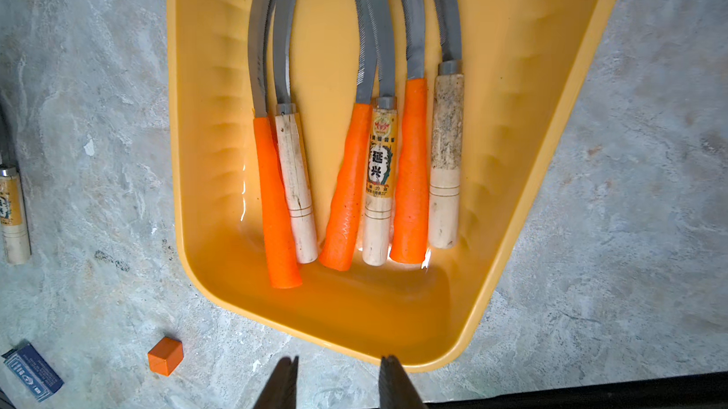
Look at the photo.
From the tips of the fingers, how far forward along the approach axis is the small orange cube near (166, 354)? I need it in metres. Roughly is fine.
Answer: 0.20 metres
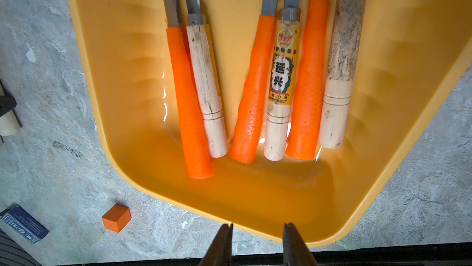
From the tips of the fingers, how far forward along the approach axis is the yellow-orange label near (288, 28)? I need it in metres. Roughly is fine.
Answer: 0.10 metres
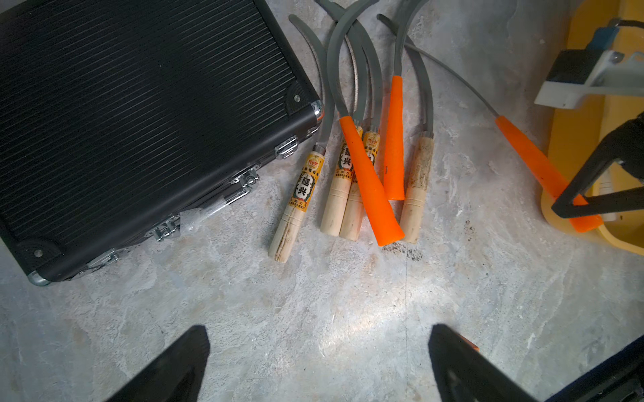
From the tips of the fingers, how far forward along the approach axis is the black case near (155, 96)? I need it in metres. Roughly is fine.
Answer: 0.16 metres
